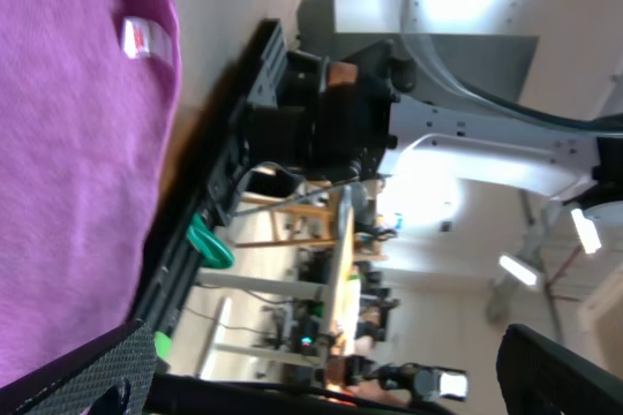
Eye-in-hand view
Would a 20in advance of the TCP along its approach vector fall short of the small white tag @ (x=147, y=39)?
nope
Would a 7in advance of the TCP along its approach vector fall short of the purple microfibre cloth @ (x=61, y=105)?
nope
Which way should the end effector shift to line up with the small white tag @ (x=147, y=39), left or right?
left
Tell me the sideways offset of the purple microfibre cloth @ (x=61, y=105) relative to the end effector.
5.5in to the left
In the gripper's frame of reference, is the small white tag @ (x=147, y=39) up or down from the jaws' axis, and how much?
2.5in up
In the gripper's frame of reference, is the purple microfibre cloth @ (x=61, y=105) up or down from the jaws' axis, and how much?
1.3in up
